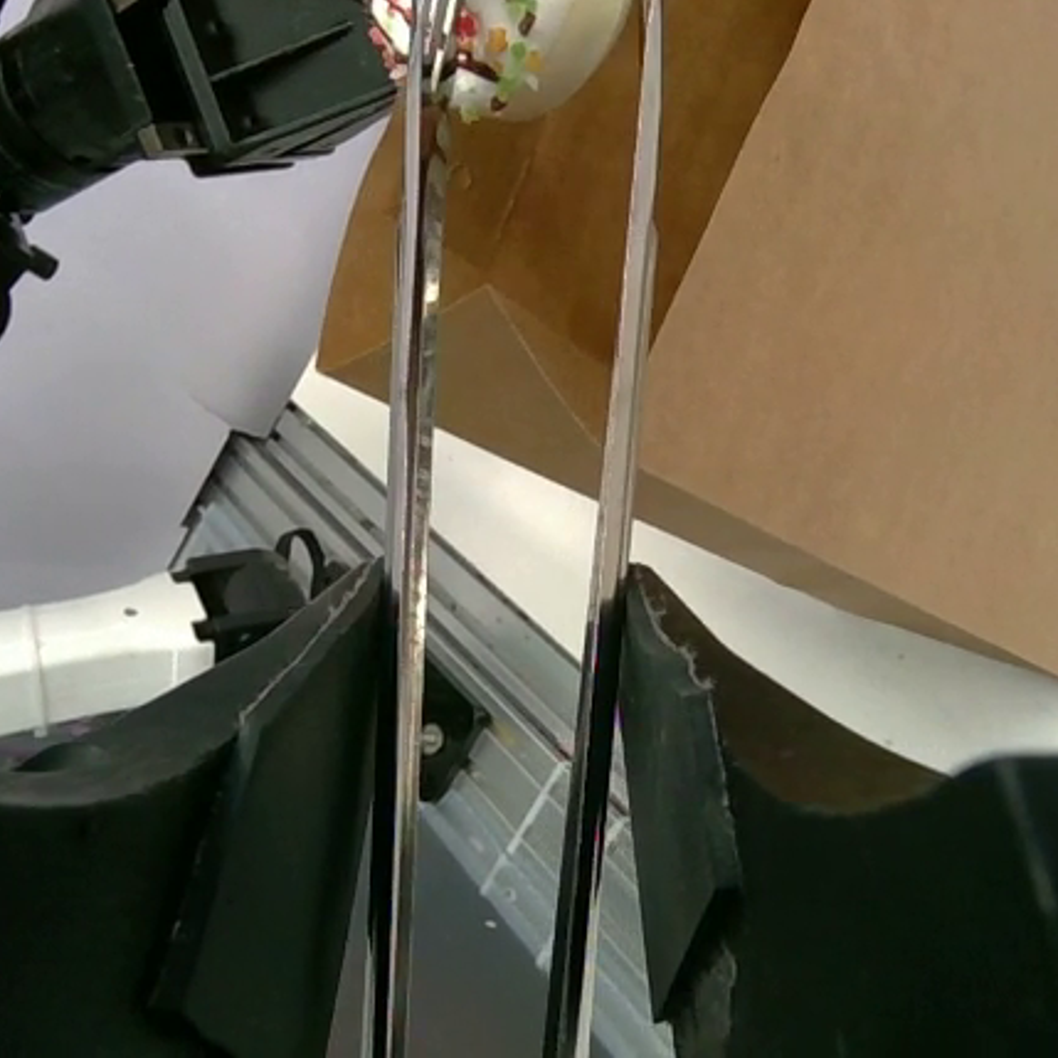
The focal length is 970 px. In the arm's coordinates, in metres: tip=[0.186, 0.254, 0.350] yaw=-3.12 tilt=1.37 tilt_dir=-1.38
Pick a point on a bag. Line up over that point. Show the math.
Bag: at (965, 181)
Where the gripper would land: (504, 588)
Offset right in the picture ~ 0.058 m
Offset up in the picture ~ 0.111 m
Picture right, in the arm's axes = (cos(yaw), sin(yaw)) = (cos(-3.12), sin(-3.12)) = (-1.000, -0.022)
Picture up, in the arm's axes = (-sin(yaw), cos(yaw)) = (0.022, -1.000)
Move = offset right * picture right + offset up * picture up = 0.058 * (-1.000, -0.022) + 0.111 * (0.022, -1.000) = (-0.056, -0.112) m
New position = tip + move = (0.186, 0.254) + (-0.056, -0.112) = (0.130, 0.142) m
Distance to move = sqrt((-0.056)**2 + (-0.112)**2) = 0.125 m
Lined up before the move (within 0.02 m)? 0.125 >= 0.02, so no
